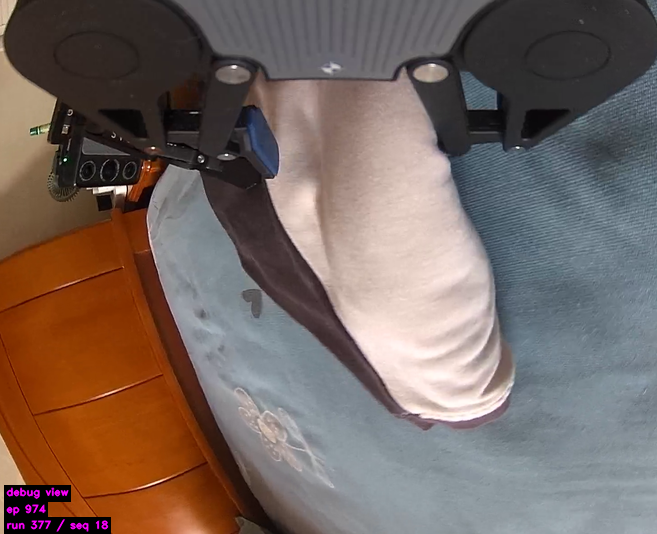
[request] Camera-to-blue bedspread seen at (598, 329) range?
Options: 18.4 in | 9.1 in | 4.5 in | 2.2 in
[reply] 4.5 in
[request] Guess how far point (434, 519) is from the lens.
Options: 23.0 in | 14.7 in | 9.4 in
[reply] 9.4 in
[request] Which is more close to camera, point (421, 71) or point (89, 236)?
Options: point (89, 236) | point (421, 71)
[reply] point (421, 71)
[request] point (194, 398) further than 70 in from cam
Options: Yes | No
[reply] No
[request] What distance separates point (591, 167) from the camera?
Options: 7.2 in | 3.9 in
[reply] 3.9 in
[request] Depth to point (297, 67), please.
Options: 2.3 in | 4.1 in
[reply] 2.3 in
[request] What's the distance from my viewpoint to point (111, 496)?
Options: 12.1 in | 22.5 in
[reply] 22.5 in
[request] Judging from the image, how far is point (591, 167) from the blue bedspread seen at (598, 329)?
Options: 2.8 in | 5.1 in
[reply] 2.8 in
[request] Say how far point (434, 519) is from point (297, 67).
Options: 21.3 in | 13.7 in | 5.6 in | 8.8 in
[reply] 13.7 in
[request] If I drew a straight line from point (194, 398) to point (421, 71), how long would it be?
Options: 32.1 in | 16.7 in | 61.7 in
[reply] 32.1 in
